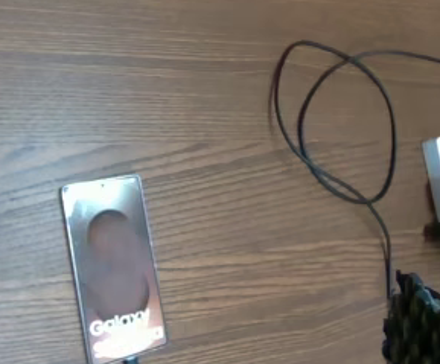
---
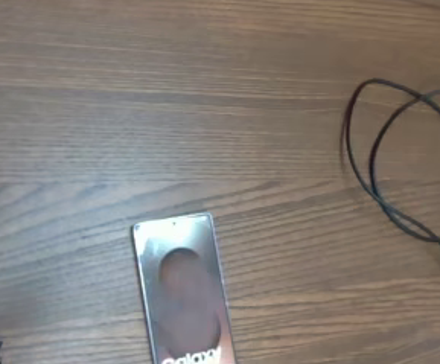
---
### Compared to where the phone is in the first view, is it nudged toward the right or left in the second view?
right

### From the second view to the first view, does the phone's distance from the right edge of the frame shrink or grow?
grow

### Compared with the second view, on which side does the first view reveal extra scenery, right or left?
right

